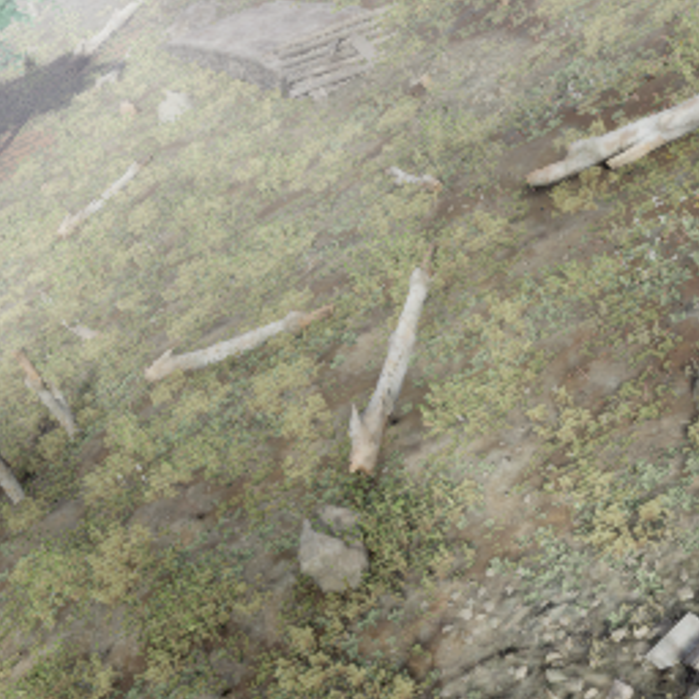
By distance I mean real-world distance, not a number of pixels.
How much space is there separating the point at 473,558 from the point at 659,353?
144 inches

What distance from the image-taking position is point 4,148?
130ft

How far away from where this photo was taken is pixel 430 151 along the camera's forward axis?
63.9 feet

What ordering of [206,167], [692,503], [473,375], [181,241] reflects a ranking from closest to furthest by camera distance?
[692,503] < [473,375] < [181,241] < [206,167]

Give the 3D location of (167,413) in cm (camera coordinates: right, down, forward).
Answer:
(-318, 127, 1616)

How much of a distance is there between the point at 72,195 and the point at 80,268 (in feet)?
27.6

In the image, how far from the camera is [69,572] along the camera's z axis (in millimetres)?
13372

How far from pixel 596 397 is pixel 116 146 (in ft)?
84.7

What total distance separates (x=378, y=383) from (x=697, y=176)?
5779 millimetres

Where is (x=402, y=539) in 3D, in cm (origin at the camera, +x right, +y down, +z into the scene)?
(67, 237, 1063)

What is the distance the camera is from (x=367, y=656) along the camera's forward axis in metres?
9.62

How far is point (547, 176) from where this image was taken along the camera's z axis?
14993 millimetres

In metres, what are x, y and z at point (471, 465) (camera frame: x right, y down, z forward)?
(1.62, 1.56, 11.42)

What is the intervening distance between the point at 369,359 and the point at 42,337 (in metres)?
11.4

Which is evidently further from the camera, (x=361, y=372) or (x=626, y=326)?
(x=361, y=372)

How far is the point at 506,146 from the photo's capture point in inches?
687

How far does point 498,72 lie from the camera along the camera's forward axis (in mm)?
22292

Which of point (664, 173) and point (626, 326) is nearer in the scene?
point (626, 326)

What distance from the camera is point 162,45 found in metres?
39.8

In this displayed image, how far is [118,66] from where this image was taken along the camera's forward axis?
135 feet

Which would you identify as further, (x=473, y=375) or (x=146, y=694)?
(x=473, y=375)

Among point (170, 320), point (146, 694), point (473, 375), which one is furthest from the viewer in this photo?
point (170, 320)

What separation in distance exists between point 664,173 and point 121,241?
15.6 m
